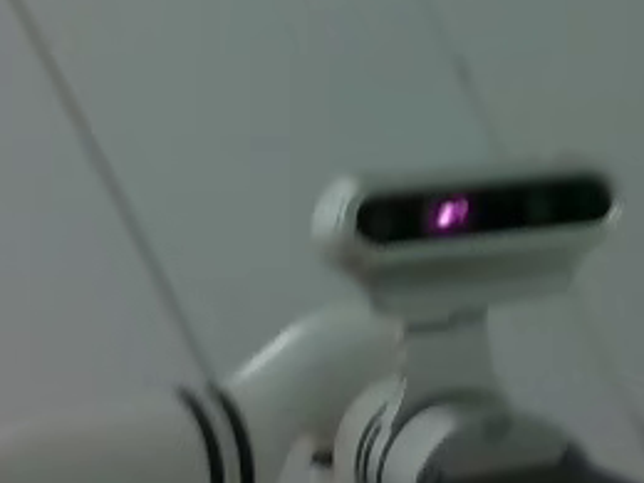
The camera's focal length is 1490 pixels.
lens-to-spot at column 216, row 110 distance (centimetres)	141
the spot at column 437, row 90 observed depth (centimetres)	138
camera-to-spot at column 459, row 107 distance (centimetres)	138
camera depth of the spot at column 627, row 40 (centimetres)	135
